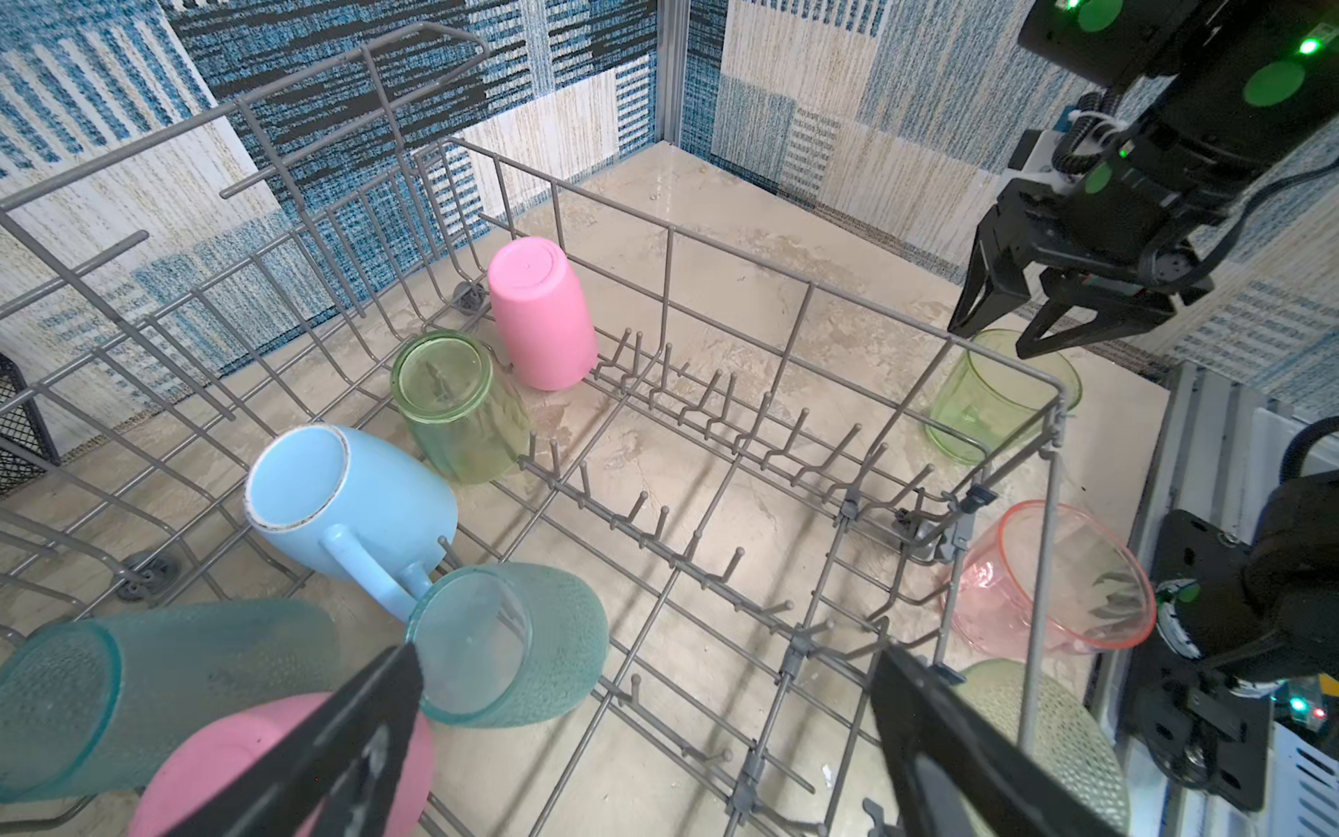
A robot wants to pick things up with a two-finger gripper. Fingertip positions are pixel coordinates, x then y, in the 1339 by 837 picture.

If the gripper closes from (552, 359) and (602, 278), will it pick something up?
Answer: No

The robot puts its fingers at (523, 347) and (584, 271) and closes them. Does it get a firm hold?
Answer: Yes

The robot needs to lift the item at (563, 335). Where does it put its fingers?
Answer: [[478, 310], [596, 290]]

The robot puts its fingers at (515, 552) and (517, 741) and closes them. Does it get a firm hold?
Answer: Yes

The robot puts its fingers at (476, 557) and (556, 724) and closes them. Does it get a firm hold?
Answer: Yes

